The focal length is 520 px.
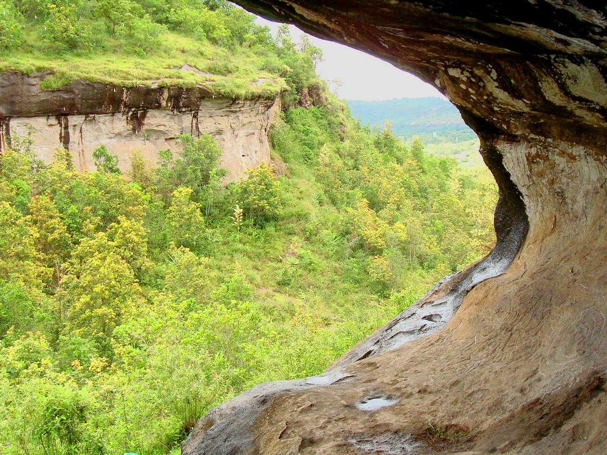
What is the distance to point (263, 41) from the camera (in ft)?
144

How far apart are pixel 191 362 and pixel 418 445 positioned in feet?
29.4

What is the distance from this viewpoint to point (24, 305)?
62.3 feet

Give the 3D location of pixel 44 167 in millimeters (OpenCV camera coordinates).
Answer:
(-12879, -3035, 26504)

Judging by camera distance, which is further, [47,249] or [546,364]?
[47,249]

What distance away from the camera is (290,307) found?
2450cm

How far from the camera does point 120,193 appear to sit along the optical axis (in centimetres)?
2532

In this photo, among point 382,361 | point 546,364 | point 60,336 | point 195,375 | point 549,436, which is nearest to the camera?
point 549,436

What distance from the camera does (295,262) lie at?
28323 millimetres

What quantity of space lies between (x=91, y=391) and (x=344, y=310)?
593 inches

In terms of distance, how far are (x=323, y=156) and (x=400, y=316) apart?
31080mm

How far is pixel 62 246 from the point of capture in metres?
22.8

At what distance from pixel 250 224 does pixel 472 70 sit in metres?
26.6

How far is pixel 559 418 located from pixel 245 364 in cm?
1066

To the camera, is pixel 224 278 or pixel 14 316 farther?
pixel 224 278

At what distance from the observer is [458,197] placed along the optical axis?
42266 mm

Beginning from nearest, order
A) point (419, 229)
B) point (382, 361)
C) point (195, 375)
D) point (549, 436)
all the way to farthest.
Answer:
point (549, 436) → point (382, 361) → point (195, 375) → point (419, 229)

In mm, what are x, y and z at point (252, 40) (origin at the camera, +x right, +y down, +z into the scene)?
(-4064, -15112, 41946)

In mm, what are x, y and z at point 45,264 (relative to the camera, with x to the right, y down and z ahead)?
(-10551, 1512, 21916)

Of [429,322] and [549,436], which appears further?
[429,322]

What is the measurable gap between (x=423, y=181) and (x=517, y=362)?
39872mm

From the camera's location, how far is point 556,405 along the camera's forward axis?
14.8ft

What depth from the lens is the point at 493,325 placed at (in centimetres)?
621
